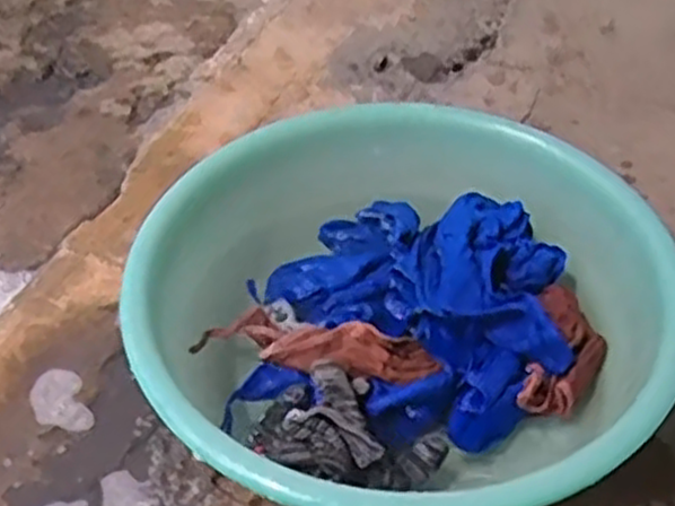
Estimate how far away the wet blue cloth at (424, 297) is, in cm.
62.0
